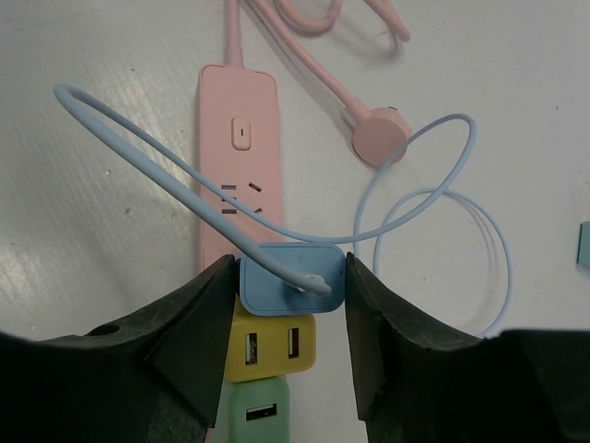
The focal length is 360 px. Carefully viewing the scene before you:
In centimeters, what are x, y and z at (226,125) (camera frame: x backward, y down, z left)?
(-19.2, -5.0, 4.0)

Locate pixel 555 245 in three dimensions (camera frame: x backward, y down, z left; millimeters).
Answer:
(-329, 23, -232)

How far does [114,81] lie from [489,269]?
0.973 feet

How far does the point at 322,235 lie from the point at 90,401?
0.631ft

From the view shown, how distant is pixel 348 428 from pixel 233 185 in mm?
172

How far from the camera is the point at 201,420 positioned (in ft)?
0.312

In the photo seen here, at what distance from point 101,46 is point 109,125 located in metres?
0.044

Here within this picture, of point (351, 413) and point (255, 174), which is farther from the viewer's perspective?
point (351, 413)

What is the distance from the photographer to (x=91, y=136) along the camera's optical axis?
0.625ft

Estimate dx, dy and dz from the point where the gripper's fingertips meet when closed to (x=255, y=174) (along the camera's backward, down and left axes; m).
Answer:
(-0.046, -0.042, 0.020)

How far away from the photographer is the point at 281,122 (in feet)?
0.768

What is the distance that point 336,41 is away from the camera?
0.838 ft

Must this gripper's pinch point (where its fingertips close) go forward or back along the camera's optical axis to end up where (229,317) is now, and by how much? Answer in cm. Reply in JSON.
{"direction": "back", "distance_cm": 2.1}

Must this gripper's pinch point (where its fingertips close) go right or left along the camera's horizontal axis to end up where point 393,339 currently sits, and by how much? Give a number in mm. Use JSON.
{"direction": "right", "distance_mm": 23}

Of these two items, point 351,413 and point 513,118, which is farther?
point 513,118

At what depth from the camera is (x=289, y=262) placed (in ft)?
0.452

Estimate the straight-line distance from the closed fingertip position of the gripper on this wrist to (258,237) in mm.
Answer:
48

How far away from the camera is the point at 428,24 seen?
29.1 cm

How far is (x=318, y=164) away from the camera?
0.794 feet

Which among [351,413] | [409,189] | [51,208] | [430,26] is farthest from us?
[430,26]

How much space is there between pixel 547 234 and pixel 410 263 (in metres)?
0.157

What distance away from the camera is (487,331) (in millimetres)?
284

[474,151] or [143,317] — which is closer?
[143,317]

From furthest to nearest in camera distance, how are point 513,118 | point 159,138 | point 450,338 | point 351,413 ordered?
point 513,118, point 351,413, point 159,138, point 450,338

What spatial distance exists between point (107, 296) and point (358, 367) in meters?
0.144

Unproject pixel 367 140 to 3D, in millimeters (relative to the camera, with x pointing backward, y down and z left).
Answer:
(-241, -52, -43)

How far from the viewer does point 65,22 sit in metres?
0.191
